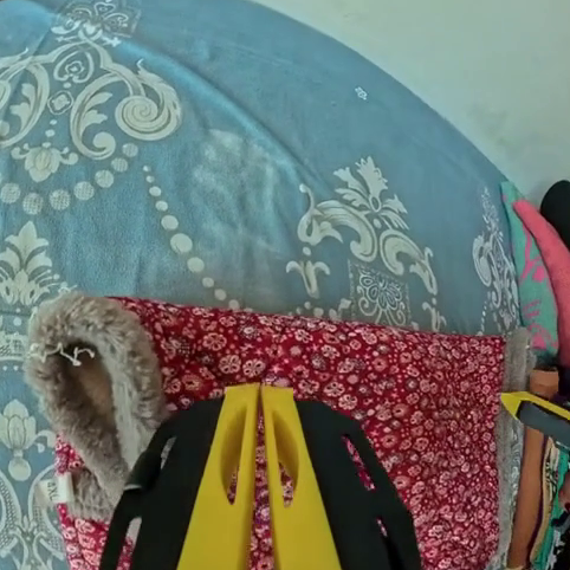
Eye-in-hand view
* **point (65, 337) range from camera:** 15 centimeters
* **more remote of point (356, 335) and point (241, 317):** Point (356, 335)
* **viewer distance to point (317, 299):** 38 centimeters
* **point (89, 169) distance from lens:** 29 centimeters
* **Euclidean distance point (89, 169) to point (241, 317):** 22 centimeters
* **viewer distance to point (40, 253):** 25 centimeters
